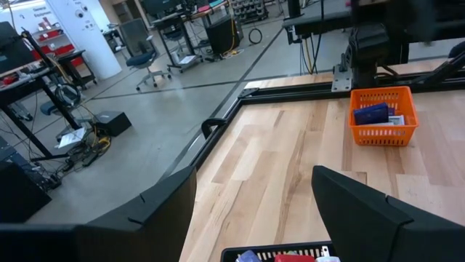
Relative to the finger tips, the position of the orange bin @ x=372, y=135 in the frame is higher.
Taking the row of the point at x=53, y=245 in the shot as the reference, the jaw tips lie above it.
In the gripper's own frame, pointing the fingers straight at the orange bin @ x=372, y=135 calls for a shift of 255 millimetres right and 102 millimetres down.
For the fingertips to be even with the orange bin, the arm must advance 328 millimetres.
